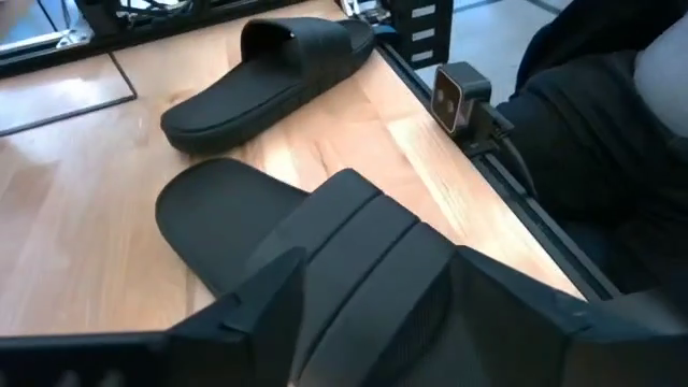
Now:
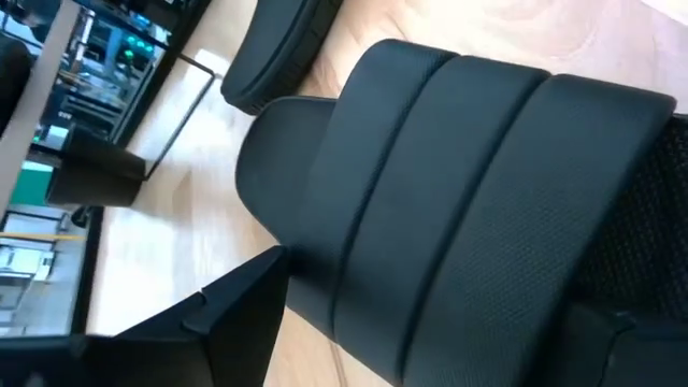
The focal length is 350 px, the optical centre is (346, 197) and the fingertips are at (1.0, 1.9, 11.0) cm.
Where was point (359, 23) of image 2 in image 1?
[295, 135]
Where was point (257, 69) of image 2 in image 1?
[208, 123]
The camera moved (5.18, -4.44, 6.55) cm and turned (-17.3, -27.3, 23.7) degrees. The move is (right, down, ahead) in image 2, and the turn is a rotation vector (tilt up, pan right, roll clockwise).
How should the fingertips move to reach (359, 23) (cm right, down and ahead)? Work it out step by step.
In image 1: (295, 135)
Lens distortion: small
Corrected for the turn = (295, 135) rotated by (17.3, 27.3, -23.7) degrees = (417, 7)
Disparity in x = 417 - 359 = 58 px
Pixels from centre = 417 - 346 = 71 px
Depth = (focal length * move right - pixels from centre * move ahead) / disparity = (350 * 5.18 - 71 * 6.55) / 58 = (1813 - 465.05) / 58 = 1347.95 / 58 = 23.2 cm
Right of the camera = (x - centre x) * depth / focal length = (359 - 346) * 23.2 / 350 = 0.9 cm
Down from the camera = (y - centre y) * depth / focal length = (23 - 197) * 23.2 / 350 = -11.5 cm
Offset = (right, down, depth) - fingertips = (0.9, -11.5, 23.2) - (1.0, 1.9, 11.0) = (-0.1, -13.4, 12.2) cm
If I closed now, would that point be between the fingertips? no
